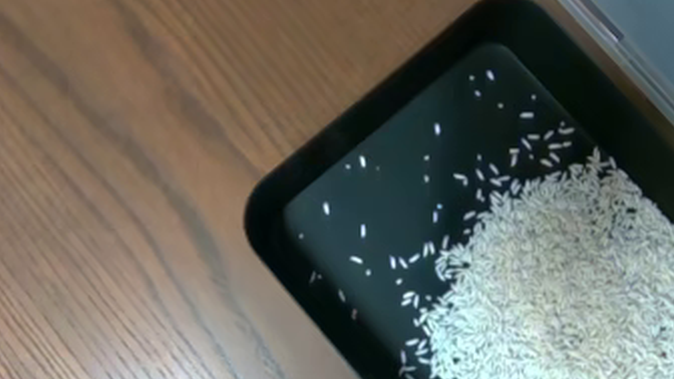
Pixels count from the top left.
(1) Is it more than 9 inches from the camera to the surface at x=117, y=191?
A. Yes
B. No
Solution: A
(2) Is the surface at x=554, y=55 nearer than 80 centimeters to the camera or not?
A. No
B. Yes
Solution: B
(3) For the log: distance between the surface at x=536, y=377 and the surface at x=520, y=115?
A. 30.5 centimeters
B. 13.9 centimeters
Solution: B
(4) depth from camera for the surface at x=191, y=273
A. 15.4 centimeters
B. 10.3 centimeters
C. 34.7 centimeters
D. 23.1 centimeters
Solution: C
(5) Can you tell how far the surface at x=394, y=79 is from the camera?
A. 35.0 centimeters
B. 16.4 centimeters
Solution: A
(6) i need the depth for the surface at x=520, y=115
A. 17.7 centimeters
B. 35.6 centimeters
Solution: B
